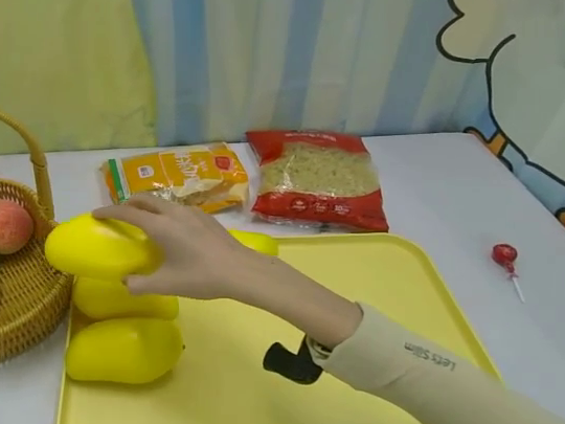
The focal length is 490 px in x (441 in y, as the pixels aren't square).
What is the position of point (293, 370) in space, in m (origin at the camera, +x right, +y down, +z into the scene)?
(0.005, 0.136, 0.415)

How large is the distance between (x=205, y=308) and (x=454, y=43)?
1.847 ft

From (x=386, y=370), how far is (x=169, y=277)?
16.0 cm

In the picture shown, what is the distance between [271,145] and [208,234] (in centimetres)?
38.9

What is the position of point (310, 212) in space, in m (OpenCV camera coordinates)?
(0.033, 0.000, 0.674)

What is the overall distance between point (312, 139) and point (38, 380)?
50.8cm

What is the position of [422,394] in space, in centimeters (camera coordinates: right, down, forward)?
(8.4, 12.9, 37.0)

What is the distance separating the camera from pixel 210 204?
686mm

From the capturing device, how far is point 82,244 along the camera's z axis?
0.411 metres

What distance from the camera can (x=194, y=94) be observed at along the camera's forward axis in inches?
27.42

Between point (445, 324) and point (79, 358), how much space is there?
1.280ft

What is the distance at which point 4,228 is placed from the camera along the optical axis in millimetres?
518

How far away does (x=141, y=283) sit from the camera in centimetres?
38.6

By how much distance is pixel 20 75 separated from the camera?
0.616 metres

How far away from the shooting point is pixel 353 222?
0.688 m

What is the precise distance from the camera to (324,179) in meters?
0.704

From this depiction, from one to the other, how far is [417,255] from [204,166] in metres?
0.288

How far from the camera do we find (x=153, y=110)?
0.719 meters
